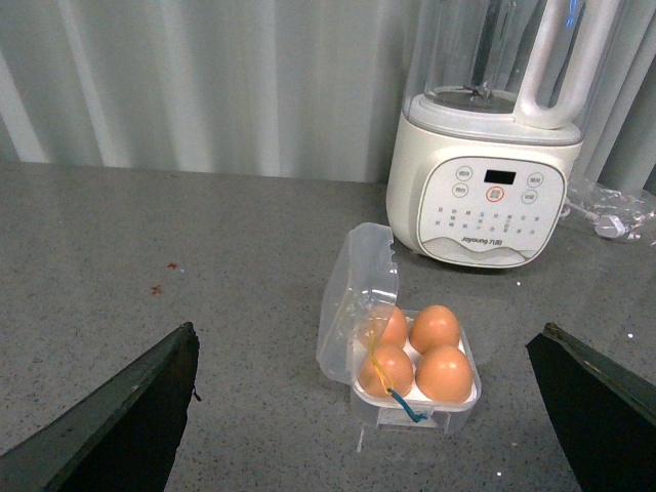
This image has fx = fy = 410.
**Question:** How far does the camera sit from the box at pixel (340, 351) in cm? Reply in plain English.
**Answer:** From where the picture was taken, the box is about 28.4 cm away.

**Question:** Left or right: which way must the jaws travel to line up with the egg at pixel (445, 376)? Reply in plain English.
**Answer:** With the gripper as reference, the egg at pixel (445, 376) sits to the right.

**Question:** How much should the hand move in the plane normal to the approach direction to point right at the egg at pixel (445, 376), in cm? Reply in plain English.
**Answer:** To line the gripper up with the egg at pixel (445, 376) in its own frame, it should move 7.8 cm to the right and 16.1 cm down.

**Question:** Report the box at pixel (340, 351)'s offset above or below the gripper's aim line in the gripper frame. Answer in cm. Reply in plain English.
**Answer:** The TCP, moving up or down in the tool frame to center on the box at pixel (340, 351), needs to go 13.2 cm down.

